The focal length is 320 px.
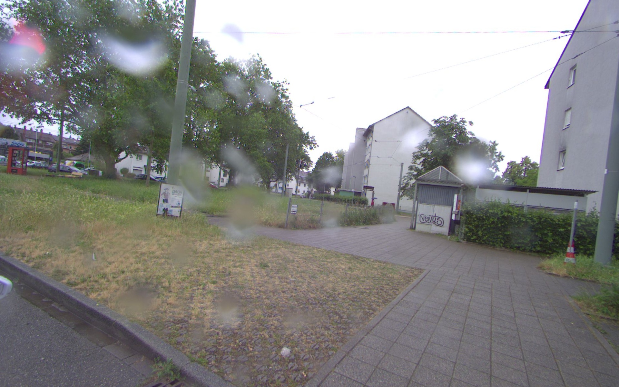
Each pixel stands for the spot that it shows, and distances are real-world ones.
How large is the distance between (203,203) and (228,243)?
9.61 m

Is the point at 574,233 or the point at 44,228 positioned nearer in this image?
the point at 44,228

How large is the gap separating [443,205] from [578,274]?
7809 millimetres

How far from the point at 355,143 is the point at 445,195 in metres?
50.4

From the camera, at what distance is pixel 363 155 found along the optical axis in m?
63.5

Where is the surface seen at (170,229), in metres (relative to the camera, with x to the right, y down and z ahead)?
(-3.50, 0.66, 7.92)

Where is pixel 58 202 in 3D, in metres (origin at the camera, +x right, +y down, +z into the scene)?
(-6.53, 0.00, 8.21)

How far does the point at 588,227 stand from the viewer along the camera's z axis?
34.8ft

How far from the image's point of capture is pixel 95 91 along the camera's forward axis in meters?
28.5

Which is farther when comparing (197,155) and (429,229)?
(197,155)

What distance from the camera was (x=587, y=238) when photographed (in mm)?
10692

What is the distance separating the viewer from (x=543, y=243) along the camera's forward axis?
37.0ft

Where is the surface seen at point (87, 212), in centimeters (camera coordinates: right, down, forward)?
(-533, 24, 760)

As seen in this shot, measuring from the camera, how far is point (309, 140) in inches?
1881

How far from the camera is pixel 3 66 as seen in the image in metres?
23.2

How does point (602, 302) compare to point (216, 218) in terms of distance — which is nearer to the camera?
point (602, 302)

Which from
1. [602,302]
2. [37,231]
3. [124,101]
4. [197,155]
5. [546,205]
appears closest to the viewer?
[602,302]

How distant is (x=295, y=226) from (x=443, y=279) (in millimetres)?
6708

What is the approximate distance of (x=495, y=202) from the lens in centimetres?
1276

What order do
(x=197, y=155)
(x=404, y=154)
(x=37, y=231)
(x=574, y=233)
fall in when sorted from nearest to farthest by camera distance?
(x=37, y=231)
(x=574, y=233)
(x=197, y=155)
(x=404, y=154)

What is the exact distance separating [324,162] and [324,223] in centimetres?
6215

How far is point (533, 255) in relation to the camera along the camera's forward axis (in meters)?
11.2

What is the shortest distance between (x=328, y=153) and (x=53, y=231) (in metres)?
73.6
